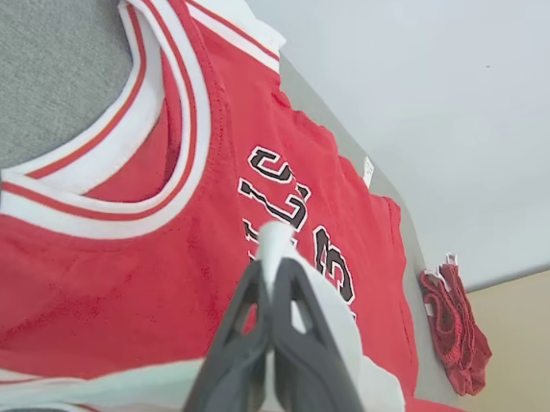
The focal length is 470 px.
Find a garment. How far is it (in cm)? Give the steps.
Location: (461, 343)
Edge pixels: (433, 272), (479, 391)
Size in pixels = √((479 - 433)² + (391 - 272)²) = 128 px
Actual size ≈ 17.5 cm
Depth = focal length · actual size / size in pixels = 470 · 17.5 / 128 = 64.3 cm
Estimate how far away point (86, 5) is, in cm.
27.1
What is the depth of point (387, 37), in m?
0.704
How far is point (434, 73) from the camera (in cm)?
76.5
